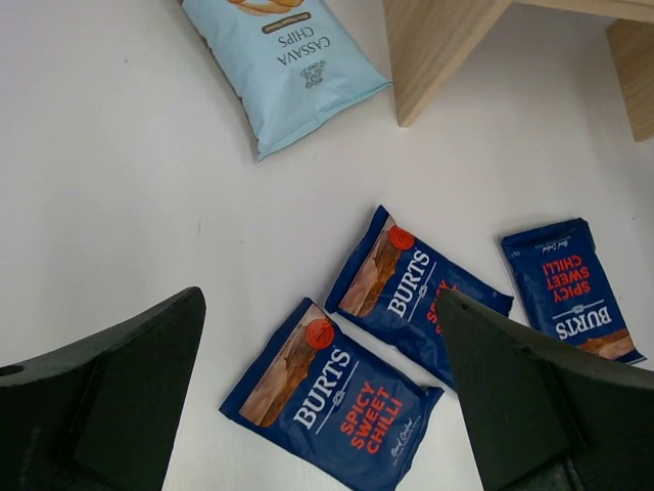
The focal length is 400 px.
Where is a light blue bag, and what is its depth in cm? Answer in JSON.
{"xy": [287, 55], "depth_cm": 40.5}
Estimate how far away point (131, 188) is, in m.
0.409
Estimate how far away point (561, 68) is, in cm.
59.2
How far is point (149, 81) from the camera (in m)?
0.440
